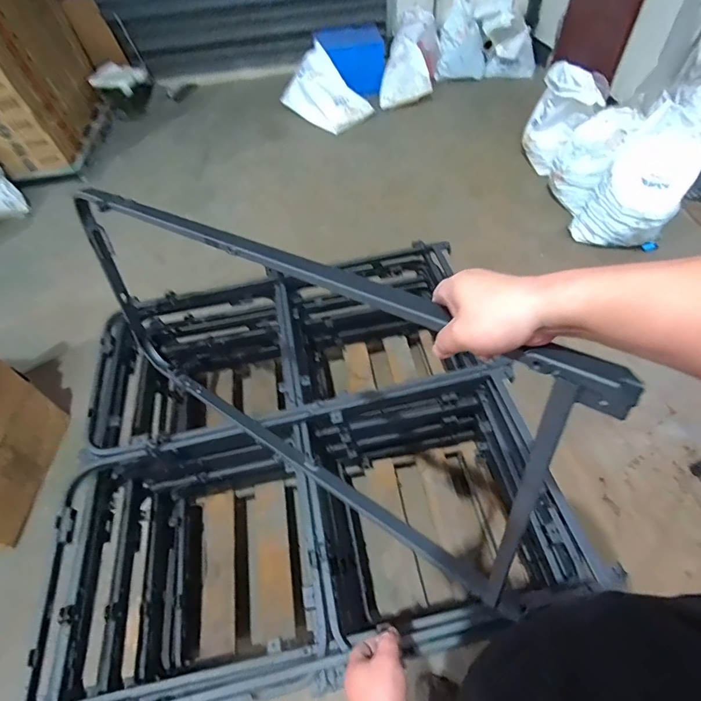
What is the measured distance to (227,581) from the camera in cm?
118.6

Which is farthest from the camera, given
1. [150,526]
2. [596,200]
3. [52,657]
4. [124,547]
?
[596,200]

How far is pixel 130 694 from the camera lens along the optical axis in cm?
75.5

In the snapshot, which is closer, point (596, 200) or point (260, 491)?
point (260, 491)

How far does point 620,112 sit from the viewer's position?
2.158 metres

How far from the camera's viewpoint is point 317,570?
0.805 meters

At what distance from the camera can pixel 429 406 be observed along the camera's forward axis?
1067 mm

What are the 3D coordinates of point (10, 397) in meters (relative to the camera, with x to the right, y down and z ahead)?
(-1.166, 0.162, 1.431)

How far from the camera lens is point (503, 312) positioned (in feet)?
1.126

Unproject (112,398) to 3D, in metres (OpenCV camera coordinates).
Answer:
(-0.622, 0.125, 1.088)

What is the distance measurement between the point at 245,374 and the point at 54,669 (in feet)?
3.389

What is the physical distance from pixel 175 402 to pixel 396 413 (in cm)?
76.5

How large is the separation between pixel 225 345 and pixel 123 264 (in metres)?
1.306

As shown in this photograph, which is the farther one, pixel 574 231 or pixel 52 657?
pixel 574 231

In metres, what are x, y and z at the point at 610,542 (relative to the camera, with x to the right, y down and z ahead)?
(0.789, 0.583, 1.264)

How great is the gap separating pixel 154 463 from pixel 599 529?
1.311 m

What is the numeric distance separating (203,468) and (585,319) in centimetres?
102.5

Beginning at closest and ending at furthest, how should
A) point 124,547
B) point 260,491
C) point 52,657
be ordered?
point 52,657, point 124,547, point 260,491

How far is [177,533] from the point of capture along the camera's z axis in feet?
3.972

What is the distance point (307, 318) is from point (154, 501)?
723 mm

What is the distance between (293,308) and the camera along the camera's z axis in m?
1.288

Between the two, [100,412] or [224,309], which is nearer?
[100,412]

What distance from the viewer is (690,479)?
137.3 cm
